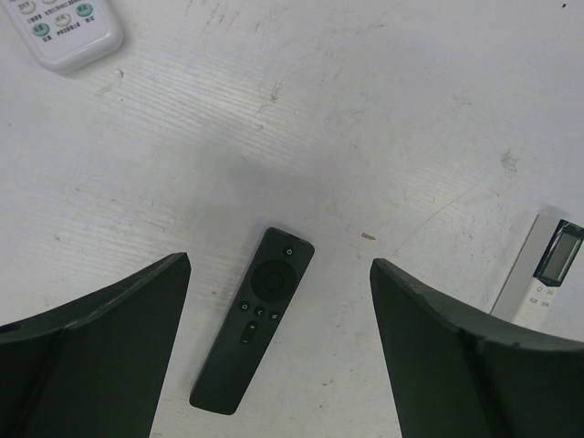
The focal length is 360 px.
Guess how far the remote control @ (283,257) is from the lens. Use meters. Format: JSON
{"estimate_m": 0.255}
Width of the remote control @ (283,257) please. Use meters. Format: JSON
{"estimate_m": 0.039}
Tell me how far into the scene the white remote @ (67,34) sits, measured from the camera. Use meters. Format: JSON
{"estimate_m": 0.193}
Please give distance of the white remote @ (67,34) from the remote control @ (283,257). Use meters. Format: JSON
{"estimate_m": 0.183}
